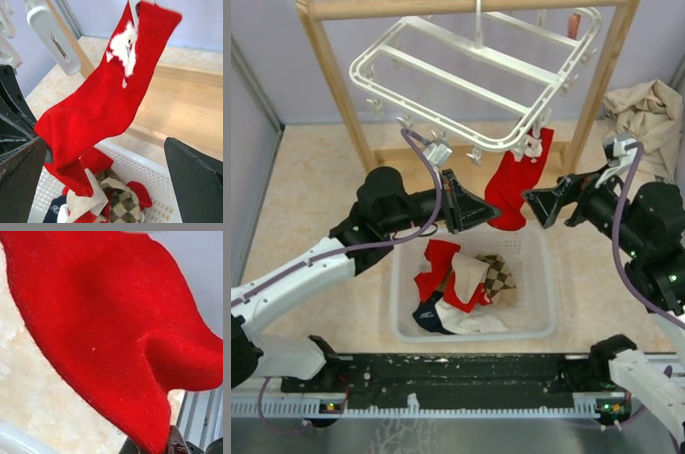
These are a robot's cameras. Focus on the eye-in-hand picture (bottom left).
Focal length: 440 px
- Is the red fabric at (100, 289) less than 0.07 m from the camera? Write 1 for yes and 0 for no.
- 0
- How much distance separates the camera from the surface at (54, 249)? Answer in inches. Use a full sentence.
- Seen from the camera, the surface at (54, 249) lies at a depth of 4.8 in.
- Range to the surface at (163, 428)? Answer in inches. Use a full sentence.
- The z-distance from the camera to the surface at (163, 428) is 4.5 in.
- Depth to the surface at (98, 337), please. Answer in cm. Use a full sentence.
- The surface at (98, 337) has a depth from the camera of 11.6 cm.
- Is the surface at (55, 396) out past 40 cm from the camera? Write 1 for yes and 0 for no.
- 1
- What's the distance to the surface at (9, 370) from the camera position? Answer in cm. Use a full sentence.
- Along the camera's viewing axis, the surface at (9, 370) is 53.9 cm out.
